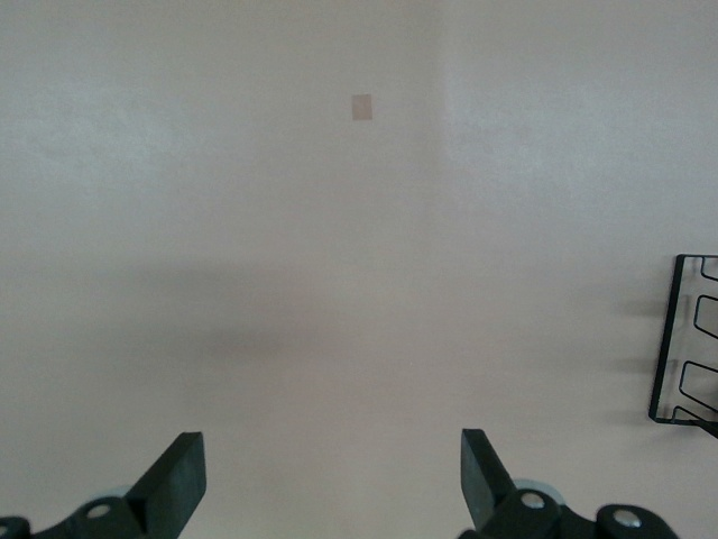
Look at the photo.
Judging by eye, the spot at pixel <629, 498> is 23.7 inches from the camera.
The range from the camera to the spot at pixel <635, 338> is 22.2 inches.
The photo places the spot at pixel <700, 140> at a depth of 20.5 inches.
The range from the camera to the spot at pixel <181, 371> is 23.1 inches.
The real-world distance between the spot at pixel <629, 498> and the spot at pixel <700, 140> is approximately 19.0 inches.
The spot at pixel <104, 374> is at a depth of 23.2 inches.
The vector from the spot at pixel <181, 371> to the spot at pixel <45, 118> has a length of 14.2 inches.
The real-world distance between the spot at pixel <387, 409> and the spot at pixel <104, 374> is approximately 15.3 inches.
